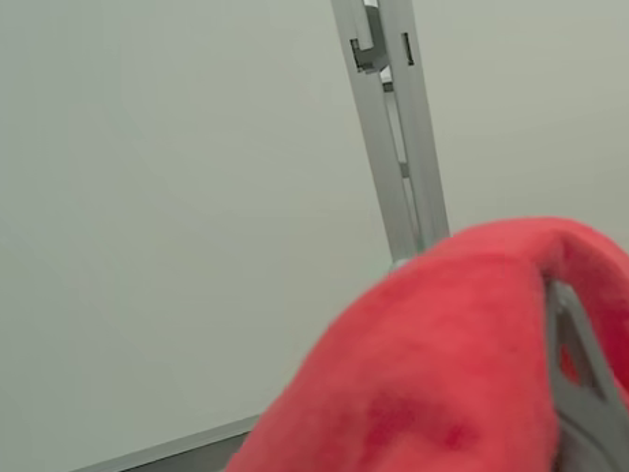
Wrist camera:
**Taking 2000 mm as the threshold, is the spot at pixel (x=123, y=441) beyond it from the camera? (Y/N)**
N.

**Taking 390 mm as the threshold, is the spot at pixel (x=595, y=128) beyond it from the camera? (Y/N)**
Y.

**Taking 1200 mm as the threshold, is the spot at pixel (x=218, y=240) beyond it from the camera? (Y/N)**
N.

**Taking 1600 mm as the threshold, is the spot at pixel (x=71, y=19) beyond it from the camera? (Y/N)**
N.

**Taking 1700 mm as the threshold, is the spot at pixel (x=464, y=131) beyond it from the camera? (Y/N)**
N.

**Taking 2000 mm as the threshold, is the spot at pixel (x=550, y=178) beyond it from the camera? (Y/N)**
N.

